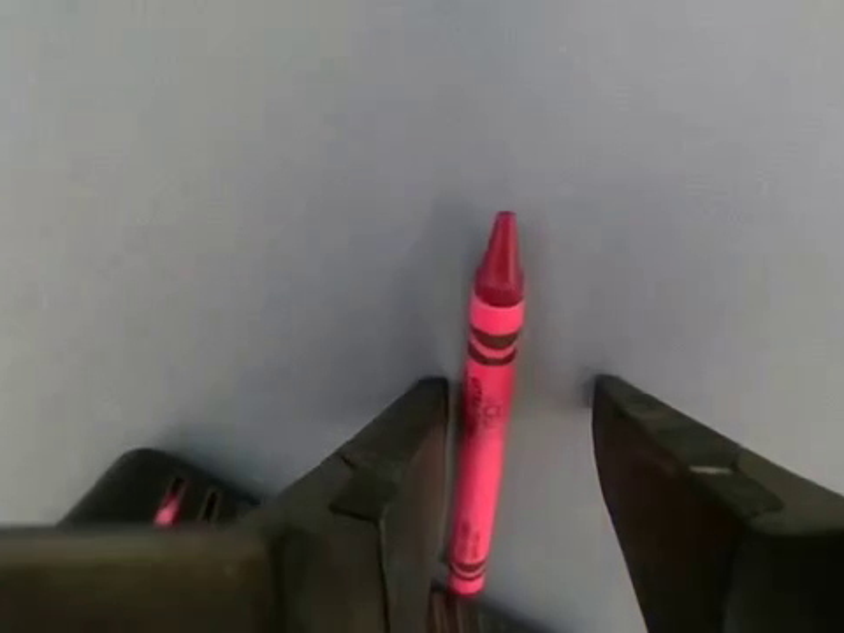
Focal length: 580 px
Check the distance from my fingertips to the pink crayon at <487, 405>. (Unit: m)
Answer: 0.015
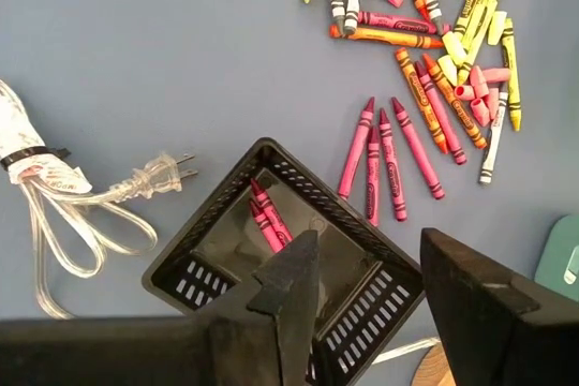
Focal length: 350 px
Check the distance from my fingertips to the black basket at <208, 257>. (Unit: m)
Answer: 0.181
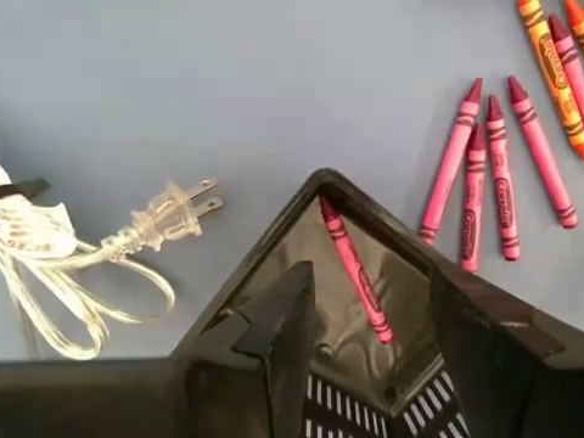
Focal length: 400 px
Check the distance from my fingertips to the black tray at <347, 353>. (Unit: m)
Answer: 0.133
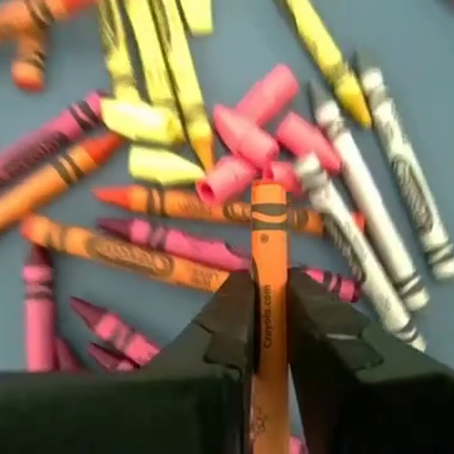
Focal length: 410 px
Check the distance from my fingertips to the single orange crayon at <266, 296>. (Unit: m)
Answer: 0.016
